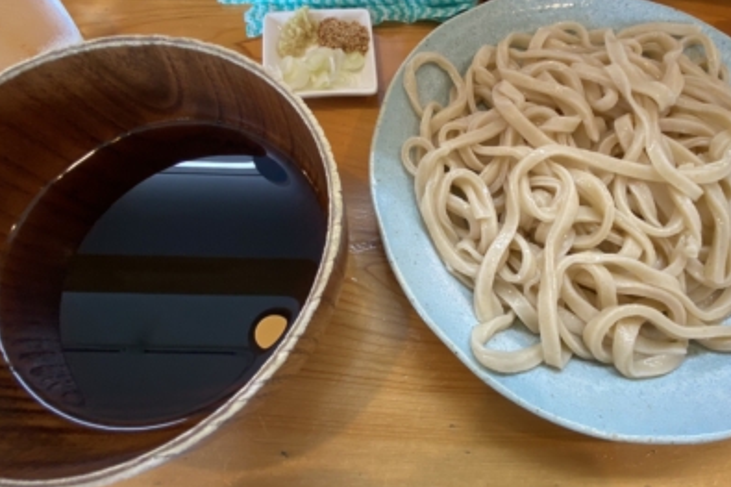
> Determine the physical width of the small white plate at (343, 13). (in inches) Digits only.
2.8
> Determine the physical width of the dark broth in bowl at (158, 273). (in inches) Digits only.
6.0
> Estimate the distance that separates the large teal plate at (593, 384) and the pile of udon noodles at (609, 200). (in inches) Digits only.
3.9
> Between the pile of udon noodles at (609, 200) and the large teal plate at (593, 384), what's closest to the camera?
large teal plate
